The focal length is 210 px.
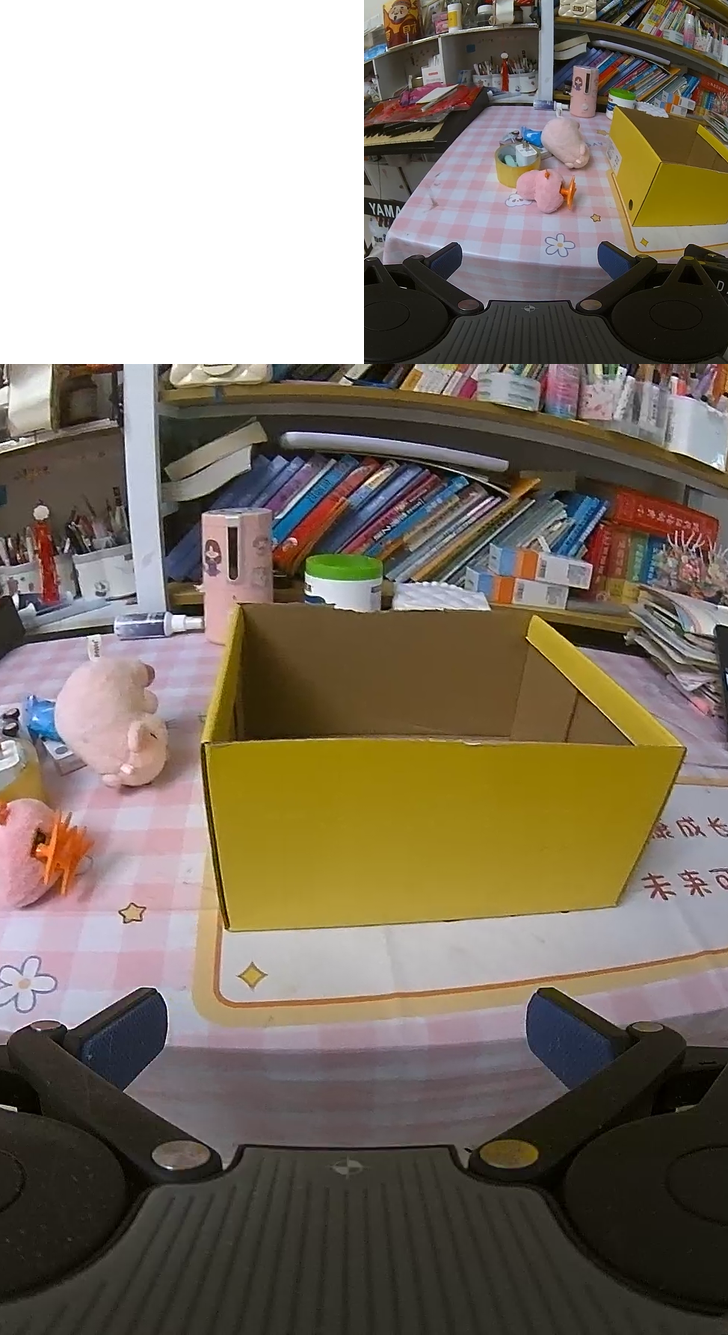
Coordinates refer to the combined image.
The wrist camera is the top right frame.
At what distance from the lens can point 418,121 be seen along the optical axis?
483 mm

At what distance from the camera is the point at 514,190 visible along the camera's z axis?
358mm

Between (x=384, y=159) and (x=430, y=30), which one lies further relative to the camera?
(x=384, y=159)

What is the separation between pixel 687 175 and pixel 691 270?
217 mm

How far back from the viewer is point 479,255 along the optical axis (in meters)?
0.254

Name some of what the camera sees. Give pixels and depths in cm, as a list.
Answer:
- blue wrapper [532, 136]: 43.7 cm
- tape roll [513, 170]: 34.3 cm
- pink pig plush [566, 143]: 38.4 cm
- white charger plug [526, 154]: 35.8 cm
- yellow cardboard box [678, 179]: 24.6 cm

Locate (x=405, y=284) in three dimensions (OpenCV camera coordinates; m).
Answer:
(-0.065, 0.047, 0.073)

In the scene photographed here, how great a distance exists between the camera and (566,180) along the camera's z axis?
38.8cm

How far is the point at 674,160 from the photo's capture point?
467 mm

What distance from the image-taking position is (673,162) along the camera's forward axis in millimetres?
471

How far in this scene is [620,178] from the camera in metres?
0.370

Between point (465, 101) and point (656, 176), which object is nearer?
point (656, 176)

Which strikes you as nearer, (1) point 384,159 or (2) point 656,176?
(2) point 656,176

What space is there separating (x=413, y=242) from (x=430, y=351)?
0.282 meters

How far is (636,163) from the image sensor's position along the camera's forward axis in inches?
11.95

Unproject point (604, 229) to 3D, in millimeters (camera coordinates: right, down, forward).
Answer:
(87, 70, 299)

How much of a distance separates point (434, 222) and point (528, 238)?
0.494ft

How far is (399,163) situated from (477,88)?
2.282ft
